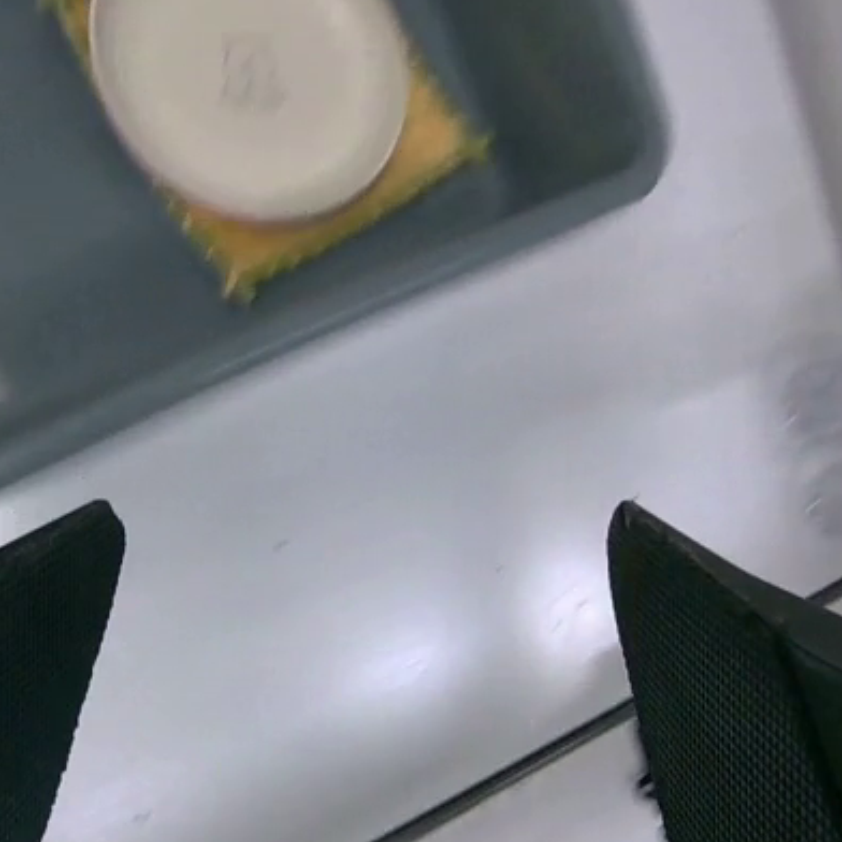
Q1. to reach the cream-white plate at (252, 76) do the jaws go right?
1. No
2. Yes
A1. 1

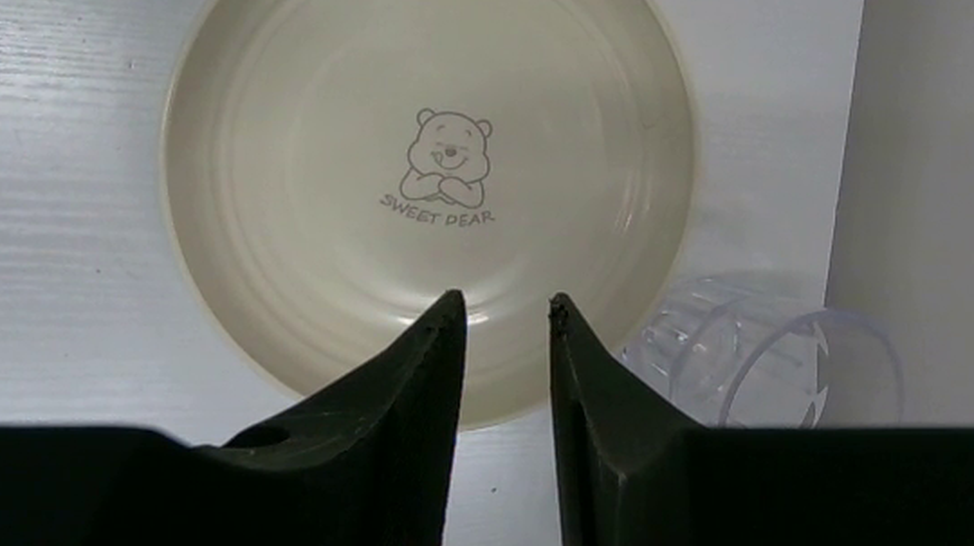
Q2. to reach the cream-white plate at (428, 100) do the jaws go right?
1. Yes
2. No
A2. 2

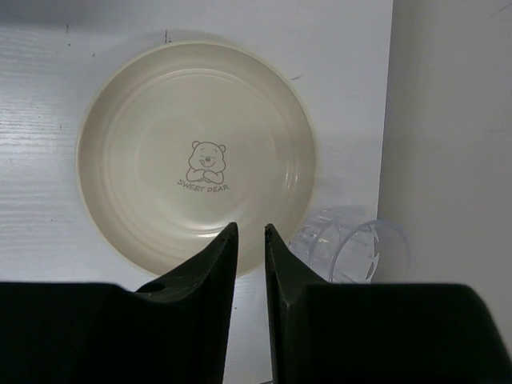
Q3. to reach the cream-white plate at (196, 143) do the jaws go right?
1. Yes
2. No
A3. 2

